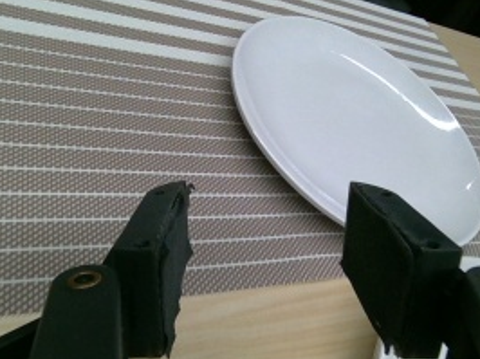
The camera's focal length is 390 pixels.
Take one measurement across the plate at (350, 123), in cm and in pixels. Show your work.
True span ≈ 19.7 cm
Edge pixels: (246, 31), (470, 238)
Span in pixels = sqrt((470 - 246)^2 + (238 - 31)^2) = 305 px
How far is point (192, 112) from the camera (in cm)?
23.1
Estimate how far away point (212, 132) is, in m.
0.23
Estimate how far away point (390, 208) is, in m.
0.08
